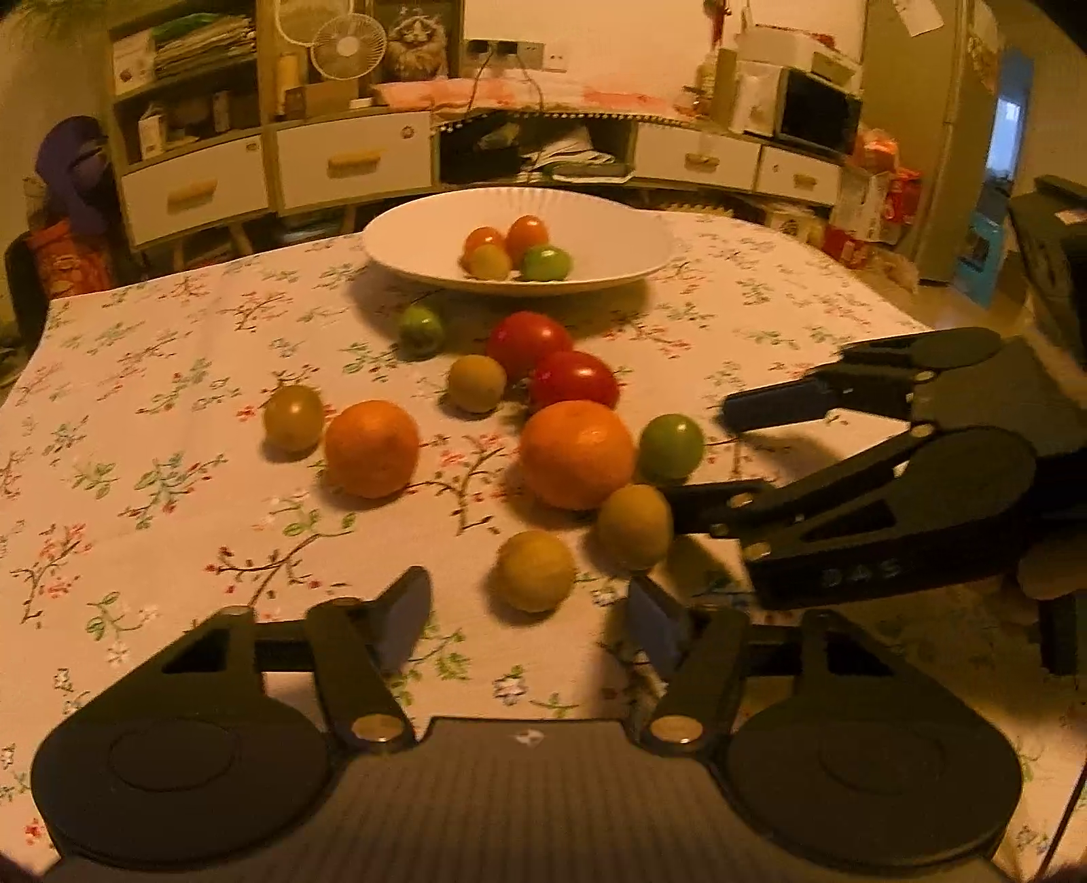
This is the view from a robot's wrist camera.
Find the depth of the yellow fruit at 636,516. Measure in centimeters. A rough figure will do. approx. 16 centimeters
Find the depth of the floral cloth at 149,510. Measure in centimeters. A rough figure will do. approx. 17 centimeters
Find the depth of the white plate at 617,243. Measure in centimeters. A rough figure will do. approx. 34 centimeters
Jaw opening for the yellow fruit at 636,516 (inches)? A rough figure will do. approx. 1 inch
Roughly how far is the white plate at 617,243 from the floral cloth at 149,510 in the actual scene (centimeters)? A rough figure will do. approx. 34 centimeters
